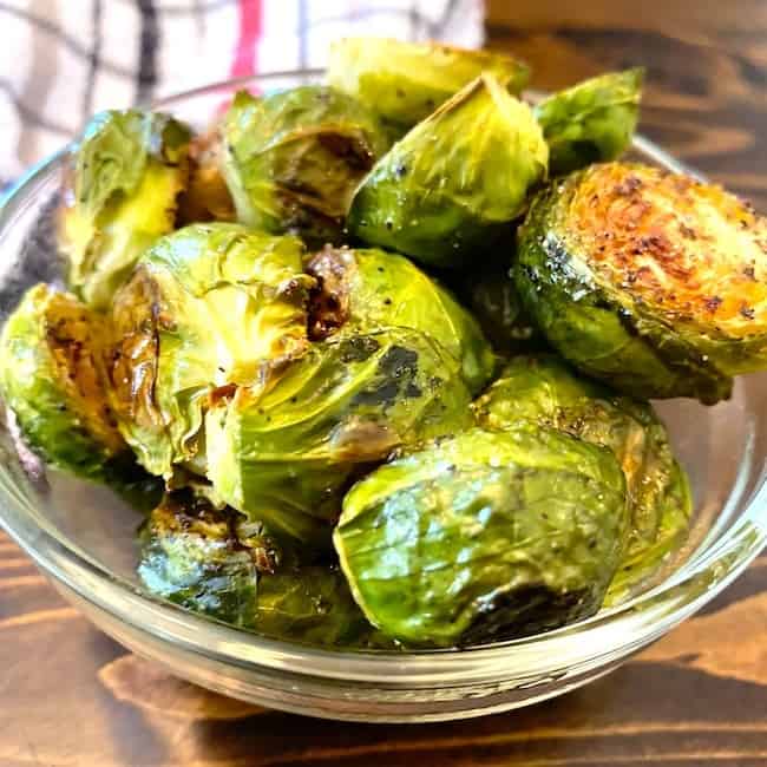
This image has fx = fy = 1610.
More than 10 millimeters wide: is that true of the halved brussels sprout at column 485, row 536? Yep.
